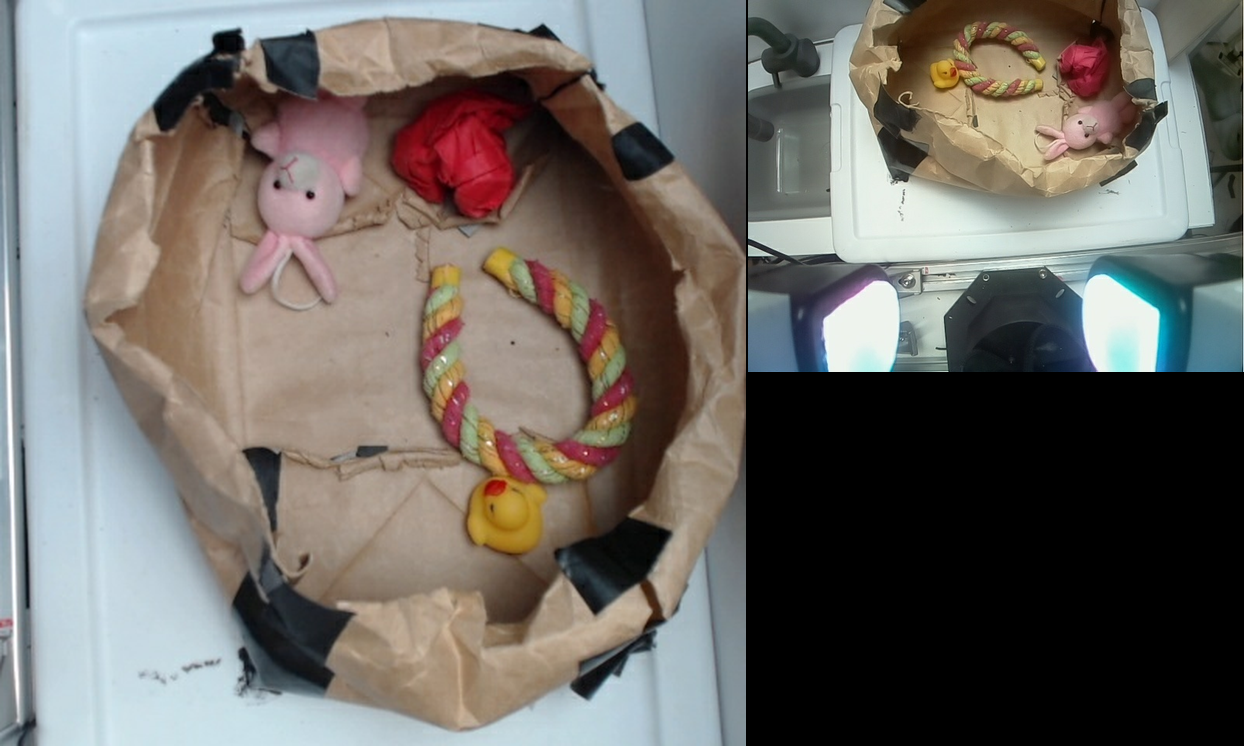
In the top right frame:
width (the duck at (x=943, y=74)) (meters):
0.032
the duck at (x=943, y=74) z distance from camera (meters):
0.275
